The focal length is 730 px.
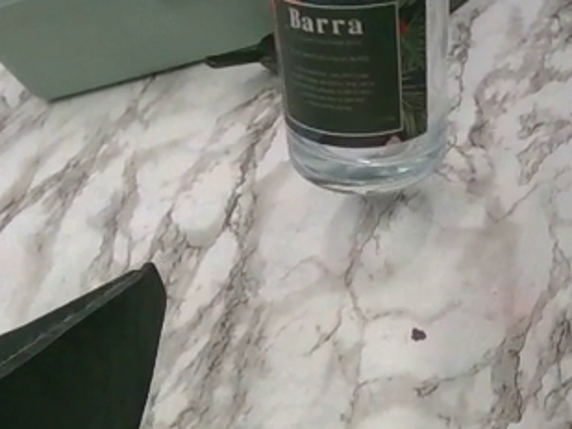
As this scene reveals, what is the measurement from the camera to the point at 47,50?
0.640m

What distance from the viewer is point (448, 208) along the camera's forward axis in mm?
453

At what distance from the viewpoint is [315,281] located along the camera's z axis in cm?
45.1

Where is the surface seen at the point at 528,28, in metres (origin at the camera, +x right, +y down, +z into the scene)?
(0.188, -0.145, 0.541)

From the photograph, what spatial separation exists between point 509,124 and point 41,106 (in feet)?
1.421

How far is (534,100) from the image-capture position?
0.487 m

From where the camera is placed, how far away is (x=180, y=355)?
17.79 inches

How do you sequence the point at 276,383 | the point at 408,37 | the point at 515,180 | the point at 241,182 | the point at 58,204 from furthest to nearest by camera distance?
the point at 58,204 > the point at 241,182 > the point at 515,180 > the point at 276,383 > the point at 408,37

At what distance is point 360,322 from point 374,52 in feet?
0.528

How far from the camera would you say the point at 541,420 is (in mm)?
343

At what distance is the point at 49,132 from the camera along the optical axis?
66.7cm

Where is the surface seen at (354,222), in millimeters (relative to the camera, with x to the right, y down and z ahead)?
(45, 5, 472)

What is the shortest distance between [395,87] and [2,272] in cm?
34.5

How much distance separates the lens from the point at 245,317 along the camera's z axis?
0.453m

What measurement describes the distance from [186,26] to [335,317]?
308 millimetres

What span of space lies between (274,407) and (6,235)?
0.289 metres

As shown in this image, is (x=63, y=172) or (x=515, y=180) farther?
(x=63, y=172)

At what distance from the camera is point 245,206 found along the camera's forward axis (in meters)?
0.519

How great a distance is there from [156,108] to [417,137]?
0.321m

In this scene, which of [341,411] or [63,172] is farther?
[63,172]

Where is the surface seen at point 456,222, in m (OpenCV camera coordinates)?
(0.106, 0.005, 0.442)

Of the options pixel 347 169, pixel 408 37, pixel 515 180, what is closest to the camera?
pixel 408 37

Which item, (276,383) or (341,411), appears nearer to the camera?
(341,411)
